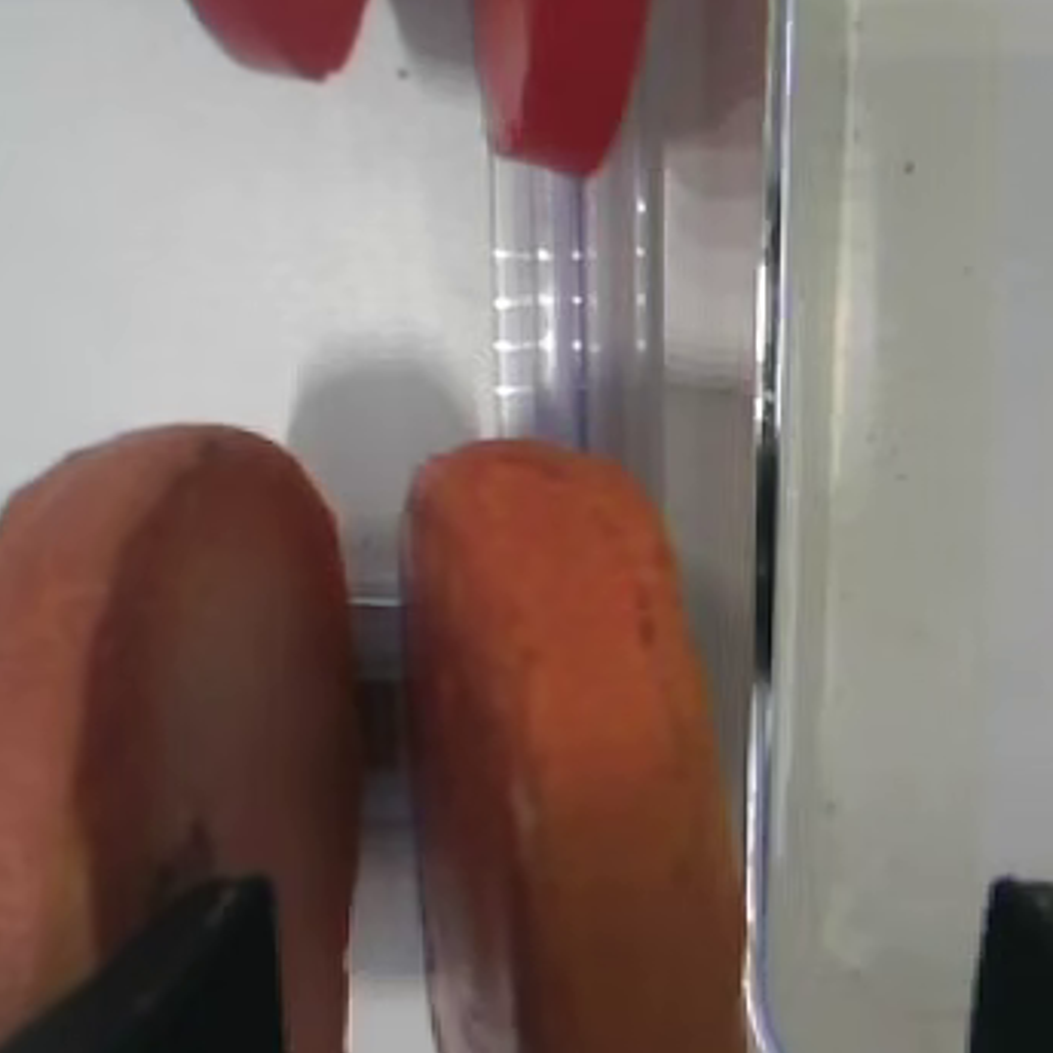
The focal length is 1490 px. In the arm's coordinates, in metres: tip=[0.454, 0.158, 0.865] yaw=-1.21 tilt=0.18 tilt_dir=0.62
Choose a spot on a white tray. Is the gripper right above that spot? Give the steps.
White tray: pixel (788, 693)
Where the gripper would land: (631, 941)
Offset right in the picture: about 0.019 m
Offset up in the picture: about -0.003 m
Picture right, in the arm's axes = (cos(yaw), sin(yaw)) = (cos(-1.21), sin(-1.21)) = (0.353, -0.936)
Picture up, in the arm's axes = (-sin(yaw), cos(yaw)) = (0.936, 0.353)
Move = offset right * picture right + offset up * picture up = 0.019 * (0.353, -0.936) + (-0.003) * (0.936, 0.353) = (0.004, -0.019) m
Goal = tip + move = (0.454, 0.158) + (0.004, -0.019) = (0.458, 0.139) m
Length of the move = sqrt(0.004^2 + (-0.019)^2) = 0.019 m
Lined up (within 0.02 m)? 0.019 < 0.02, so yes
